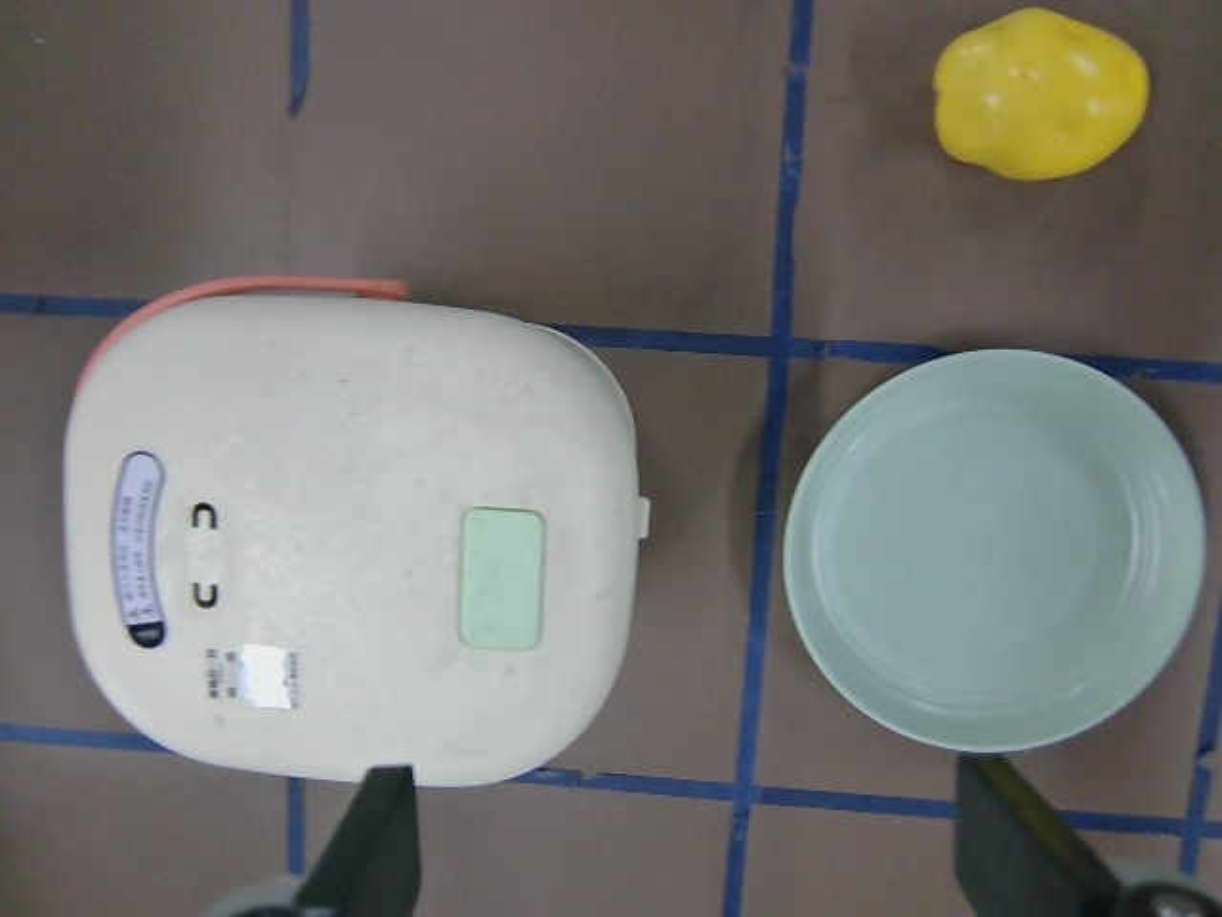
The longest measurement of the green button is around 0.04 m.
